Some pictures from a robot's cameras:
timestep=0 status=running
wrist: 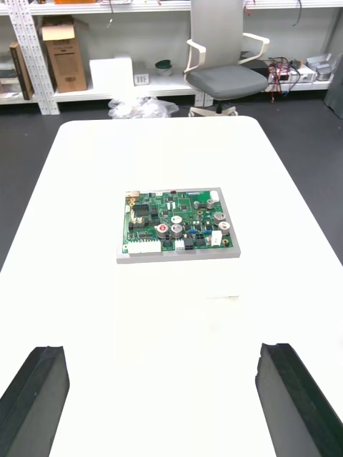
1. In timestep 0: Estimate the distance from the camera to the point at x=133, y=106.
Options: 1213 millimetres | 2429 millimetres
2429 millimetres
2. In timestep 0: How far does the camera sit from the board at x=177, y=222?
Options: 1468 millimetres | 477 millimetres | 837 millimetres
477 millimetres
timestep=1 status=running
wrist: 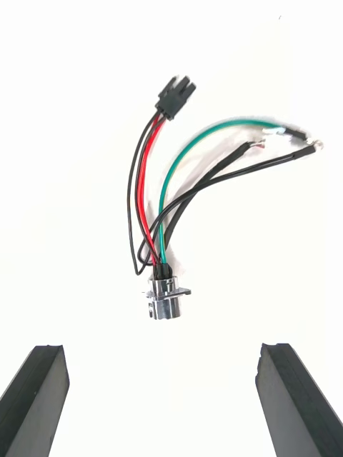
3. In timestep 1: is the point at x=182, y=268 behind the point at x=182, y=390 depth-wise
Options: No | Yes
No
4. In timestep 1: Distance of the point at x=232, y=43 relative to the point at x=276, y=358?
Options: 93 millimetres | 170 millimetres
170 millimetres
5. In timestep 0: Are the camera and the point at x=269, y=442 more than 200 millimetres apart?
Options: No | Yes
Yes
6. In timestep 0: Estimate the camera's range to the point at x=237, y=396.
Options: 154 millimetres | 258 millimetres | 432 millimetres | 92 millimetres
432 millimetres
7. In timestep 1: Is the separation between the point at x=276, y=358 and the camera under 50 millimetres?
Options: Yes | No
No
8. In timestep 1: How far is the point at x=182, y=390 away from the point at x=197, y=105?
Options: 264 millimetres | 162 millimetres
264 millimetres
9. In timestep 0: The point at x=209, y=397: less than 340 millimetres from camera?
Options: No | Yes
No
